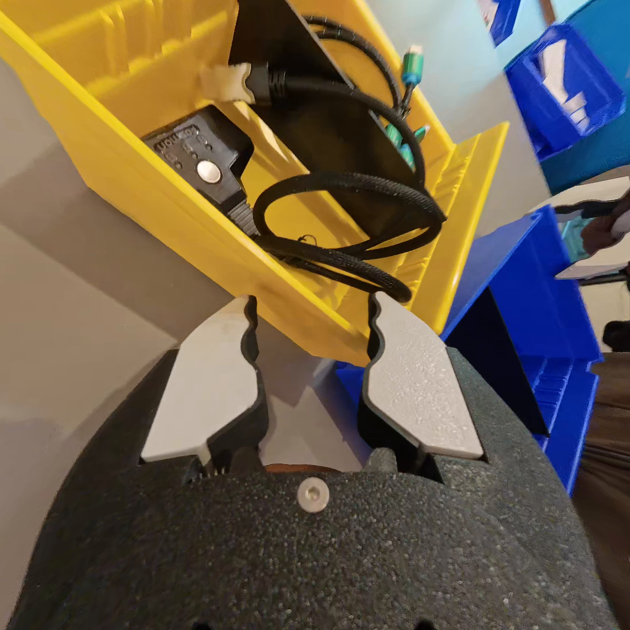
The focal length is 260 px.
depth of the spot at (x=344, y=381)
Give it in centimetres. roughly 20.6 centimeters
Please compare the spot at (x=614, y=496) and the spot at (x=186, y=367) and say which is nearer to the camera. the spot at (x=186, y=367)
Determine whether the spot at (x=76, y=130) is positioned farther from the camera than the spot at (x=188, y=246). no
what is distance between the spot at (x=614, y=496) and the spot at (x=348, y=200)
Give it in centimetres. roughly 38.0 centimeters
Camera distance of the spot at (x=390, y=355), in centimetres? roughly 8.7 centimeters
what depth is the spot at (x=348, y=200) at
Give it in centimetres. roughly 24.7 centimeters
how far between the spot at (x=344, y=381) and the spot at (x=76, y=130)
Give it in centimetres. roughly 19.5 centimeters
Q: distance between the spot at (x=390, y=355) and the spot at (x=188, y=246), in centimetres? roughly 12.4 centimeters
